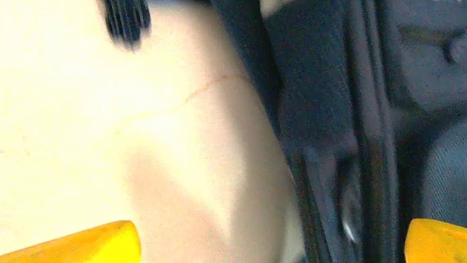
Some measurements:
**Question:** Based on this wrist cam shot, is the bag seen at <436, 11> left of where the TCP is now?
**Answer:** no

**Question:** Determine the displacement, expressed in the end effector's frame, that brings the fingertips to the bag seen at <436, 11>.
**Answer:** 10.3 cm right, 4.1 cm up, 14.4 cm forward

